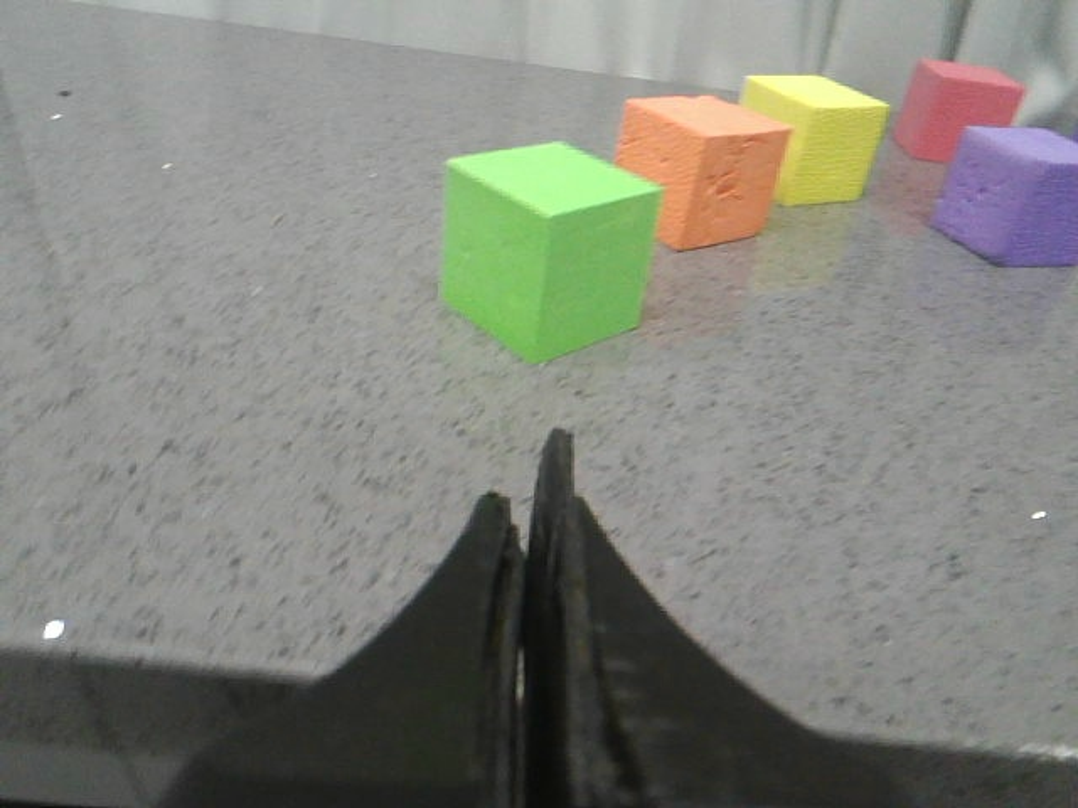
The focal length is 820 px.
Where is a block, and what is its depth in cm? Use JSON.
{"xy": [548, 223], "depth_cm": 28.2}
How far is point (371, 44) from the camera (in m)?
0.722
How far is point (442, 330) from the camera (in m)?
0.327
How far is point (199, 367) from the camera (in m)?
0.287
